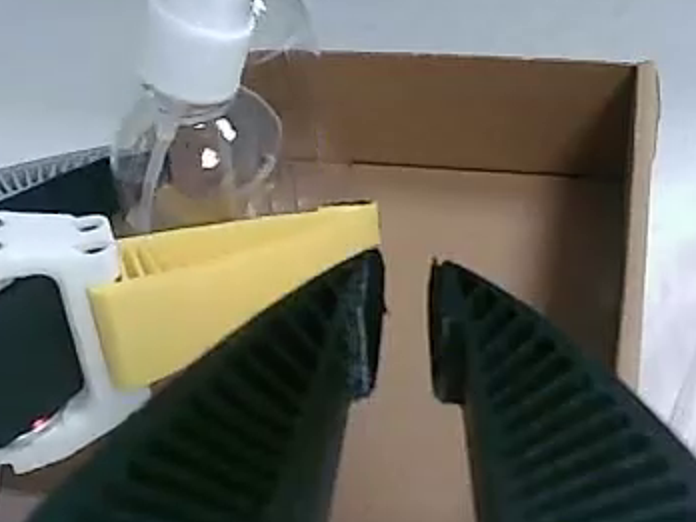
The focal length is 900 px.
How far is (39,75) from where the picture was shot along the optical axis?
0.458 metres

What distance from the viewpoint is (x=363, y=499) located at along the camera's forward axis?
0.869 ft

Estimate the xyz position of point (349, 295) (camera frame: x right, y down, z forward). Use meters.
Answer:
(0.000, 0.005, 0.134)

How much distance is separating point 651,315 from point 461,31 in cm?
19.0

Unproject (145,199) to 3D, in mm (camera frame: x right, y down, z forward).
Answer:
(-55, -17, 253)

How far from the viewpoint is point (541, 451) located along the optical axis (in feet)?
0.333

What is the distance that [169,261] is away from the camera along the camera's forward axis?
8.73 inches

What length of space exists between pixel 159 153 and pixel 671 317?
0.164 m

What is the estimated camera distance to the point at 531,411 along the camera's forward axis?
10.9 cm

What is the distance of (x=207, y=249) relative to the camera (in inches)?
8.82

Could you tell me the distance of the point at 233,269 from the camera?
0.717ft

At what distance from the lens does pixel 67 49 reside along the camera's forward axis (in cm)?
47.2

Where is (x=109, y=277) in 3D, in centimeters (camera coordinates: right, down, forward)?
(-5.2, 0.3, 20.7)

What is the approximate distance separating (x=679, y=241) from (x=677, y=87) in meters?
0.091

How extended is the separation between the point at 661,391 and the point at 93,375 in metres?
0.158

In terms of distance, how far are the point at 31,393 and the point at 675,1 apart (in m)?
0.333

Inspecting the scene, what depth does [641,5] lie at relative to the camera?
407 mm
